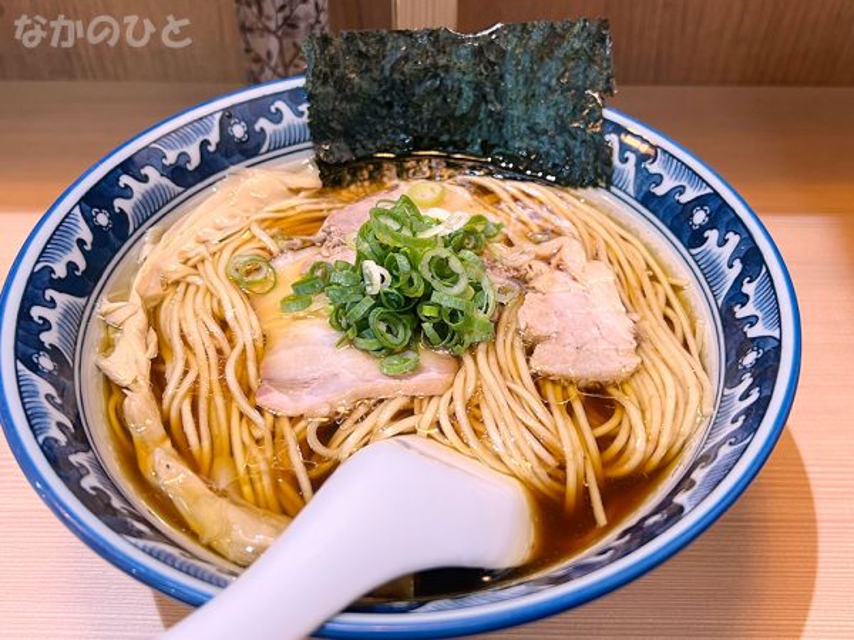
How far off is the spot at pixel x=302, y=168 from whoever took this picture?
a) 382 millimeters b) 255 millimeters
=> a) 382 millimeters
Less than 190 millimeters between the lens and the sheet of nori seaweed at x=467, y=96?
a) No b) Yes
=> a) No
What's the camera's distance to the sliced chashu pork at x=315, y=342?
a) 326 millimeters b) 586 millimeters
=> a) 326 millimeters
Find the depth of the spot at pixel x=799, y=536.
a) 543 millimeters b) 939 millimeters c) 314 millimeters
=> c) 314 millimeters
